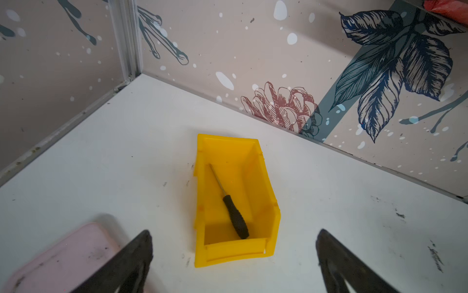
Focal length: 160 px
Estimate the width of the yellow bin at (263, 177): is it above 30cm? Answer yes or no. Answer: no
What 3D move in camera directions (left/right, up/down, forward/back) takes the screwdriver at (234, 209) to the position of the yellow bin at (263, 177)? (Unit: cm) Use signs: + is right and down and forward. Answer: [4.9, -5.6, -1.4]
